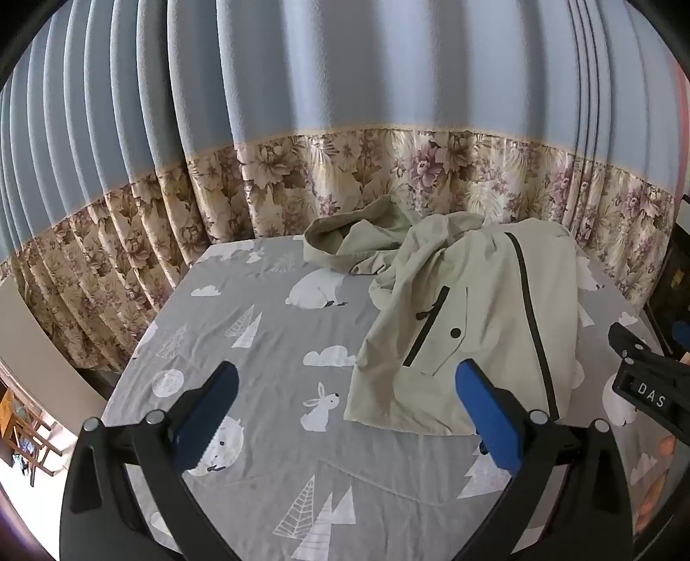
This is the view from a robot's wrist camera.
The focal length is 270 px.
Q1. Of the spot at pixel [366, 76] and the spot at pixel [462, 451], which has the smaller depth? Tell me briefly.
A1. I'd say the spot at pixel [462, 451].

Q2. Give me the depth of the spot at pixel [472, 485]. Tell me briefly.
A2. 19.0cm, roughly.

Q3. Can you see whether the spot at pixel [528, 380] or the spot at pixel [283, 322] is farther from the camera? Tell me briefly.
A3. It's the spot at pixel [283, 322].

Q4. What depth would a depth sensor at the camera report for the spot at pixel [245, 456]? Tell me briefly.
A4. The depth is 23.9cm.

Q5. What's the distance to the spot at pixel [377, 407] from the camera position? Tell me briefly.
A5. It's 25.6cm away.

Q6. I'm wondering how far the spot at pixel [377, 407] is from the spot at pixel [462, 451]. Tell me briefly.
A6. approx 11.0cm

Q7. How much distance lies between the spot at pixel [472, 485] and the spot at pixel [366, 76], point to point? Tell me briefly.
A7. About 74.7cm, straight-line.

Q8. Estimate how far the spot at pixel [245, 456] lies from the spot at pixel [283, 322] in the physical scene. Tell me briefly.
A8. The distance is about 22.0cm.

